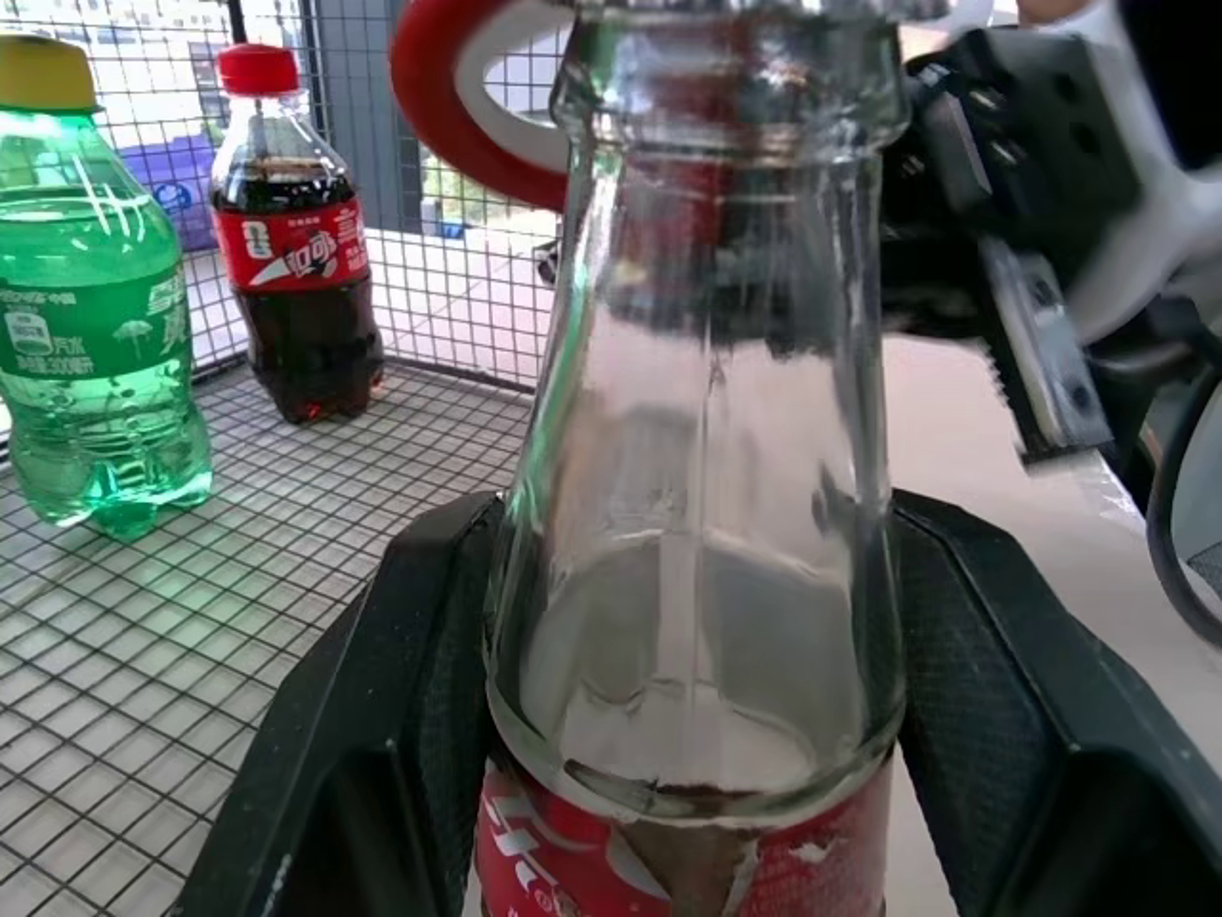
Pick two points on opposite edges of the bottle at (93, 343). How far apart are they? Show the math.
Actual span ~ 15.7 cm
Edge pixels: (48, 40), (122, 537)
Apparent span = sqrt((122 - 48)**2 + (537 - 40)**2) = 502 px
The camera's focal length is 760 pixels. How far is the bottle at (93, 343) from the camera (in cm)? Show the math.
Depth = focal length * actual span / apparent span = 760 * 15.7 / 502 = 23.8 cm
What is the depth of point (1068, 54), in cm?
12.7
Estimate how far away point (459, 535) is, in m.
0.078
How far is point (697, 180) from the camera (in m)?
0.065
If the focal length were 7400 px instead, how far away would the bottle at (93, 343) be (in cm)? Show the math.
Depth = focal length * actual span / apparent span = 7400 * 15.7 / 502 = 231.4 cm
